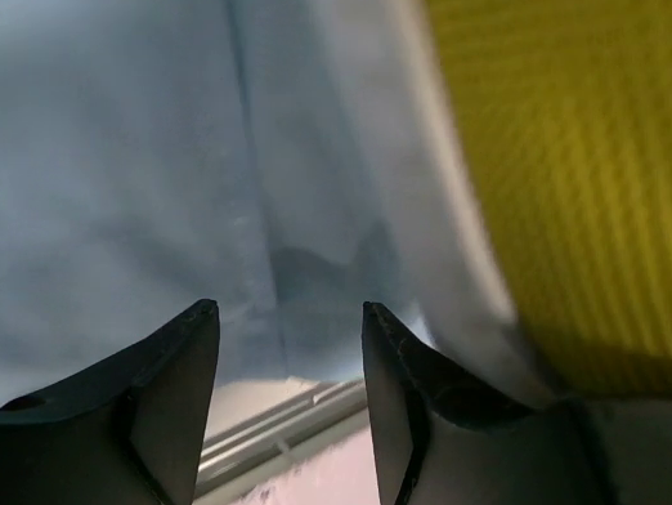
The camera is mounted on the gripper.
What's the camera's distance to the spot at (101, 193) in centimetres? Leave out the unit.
13.8
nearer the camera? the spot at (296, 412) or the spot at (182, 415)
spot at (182, 415)
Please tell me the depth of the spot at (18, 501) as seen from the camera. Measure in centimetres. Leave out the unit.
5.2
